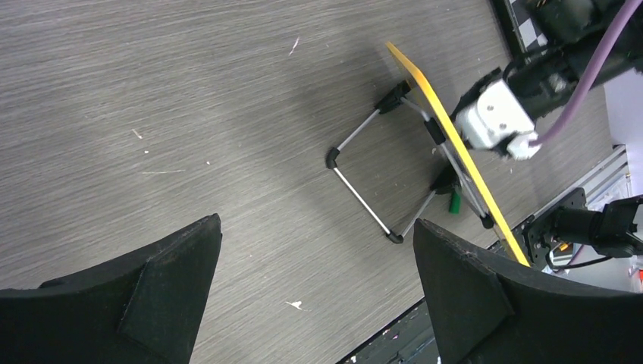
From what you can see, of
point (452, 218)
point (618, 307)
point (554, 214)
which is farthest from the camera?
point (554, 214)

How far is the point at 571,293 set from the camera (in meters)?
0.060

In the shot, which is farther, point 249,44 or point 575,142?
point 575,142

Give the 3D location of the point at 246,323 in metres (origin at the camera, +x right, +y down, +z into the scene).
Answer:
(-0.081, 0.151, 0.354)

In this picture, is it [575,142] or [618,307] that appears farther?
[575,142]

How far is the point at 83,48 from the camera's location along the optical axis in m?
0.276

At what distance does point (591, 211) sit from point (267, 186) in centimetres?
57.2

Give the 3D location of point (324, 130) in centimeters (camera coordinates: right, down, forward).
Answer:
(0.4, -6.3, 38.6)

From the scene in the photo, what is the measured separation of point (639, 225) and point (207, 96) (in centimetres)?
63.0

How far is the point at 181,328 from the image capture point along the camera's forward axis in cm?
10.7

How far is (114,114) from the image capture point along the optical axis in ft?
0.944

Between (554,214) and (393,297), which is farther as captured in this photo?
(554,214)

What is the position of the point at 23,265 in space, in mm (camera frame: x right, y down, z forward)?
(-243, 67, 264)

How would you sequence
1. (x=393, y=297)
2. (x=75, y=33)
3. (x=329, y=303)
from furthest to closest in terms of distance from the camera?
(x=393, y=297) > (x=329, y=303) > (x=75, y=33)

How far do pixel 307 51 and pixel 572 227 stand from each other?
55.4 centimetres

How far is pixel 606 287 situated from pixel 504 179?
0.454 meters

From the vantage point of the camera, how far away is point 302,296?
15.07 inches

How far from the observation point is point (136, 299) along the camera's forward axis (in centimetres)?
8.1

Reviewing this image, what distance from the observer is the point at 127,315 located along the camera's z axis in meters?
0.077

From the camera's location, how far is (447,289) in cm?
10.8

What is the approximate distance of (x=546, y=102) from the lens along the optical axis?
0.327m

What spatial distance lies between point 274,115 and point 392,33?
0.199m
